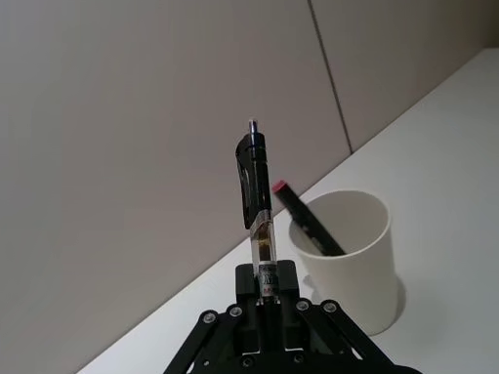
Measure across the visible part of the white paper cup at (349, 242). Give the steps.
Real size ≈ 12.7 cm
Opposite edges: (323, 195), (392, 321)
Apparent size = √((392 - 323)² + (321 - 195)²) = 144 px
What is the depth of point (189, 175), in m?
0.464
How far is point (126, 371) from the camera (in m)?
0.392
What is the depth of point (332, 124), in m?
0.594
